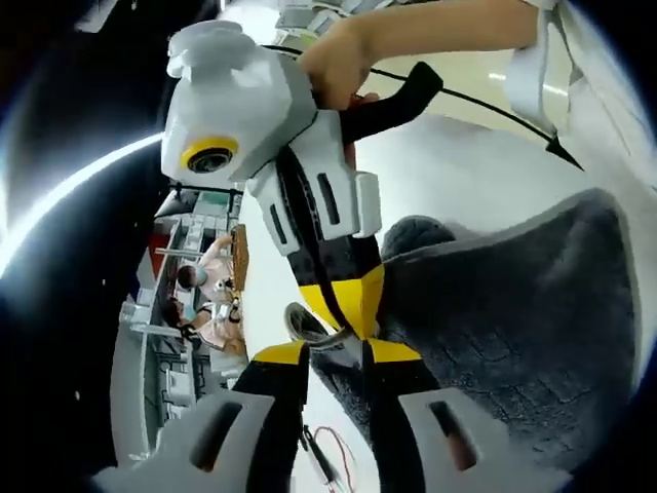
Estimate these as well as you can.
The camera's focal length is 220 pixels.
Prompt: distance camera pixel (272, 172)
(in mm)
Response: about 127 millimetres

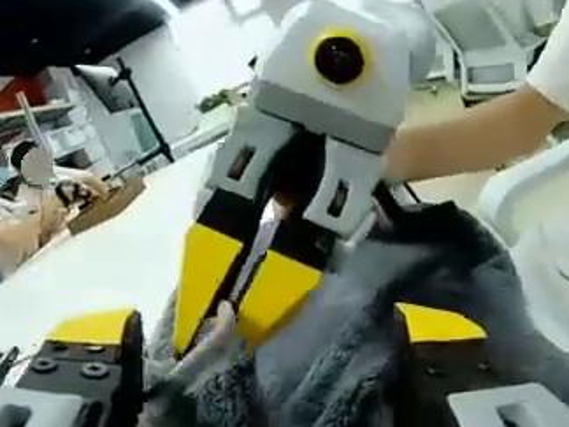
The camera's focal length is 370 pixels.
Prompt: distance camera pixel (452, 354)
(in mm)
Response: about 83 millimetres

